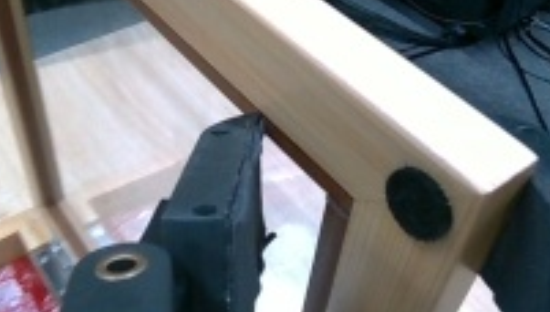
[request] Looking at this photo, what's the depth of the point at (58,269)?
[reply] Close to 12.5 in.
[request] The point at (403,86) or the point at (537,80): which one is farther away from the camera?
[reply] The point at (537,80) is deeper.
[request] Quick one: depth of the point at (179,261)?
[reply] 2.9 in or so.
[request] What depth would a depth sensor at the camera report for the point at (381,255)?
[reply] Its depth is about 3.5 in.
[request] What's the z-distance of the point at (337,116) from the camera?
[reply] Around 3.3 in.
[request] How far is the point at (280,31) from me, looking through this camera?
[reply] The camera is 3.5 in from the point at (280,31).
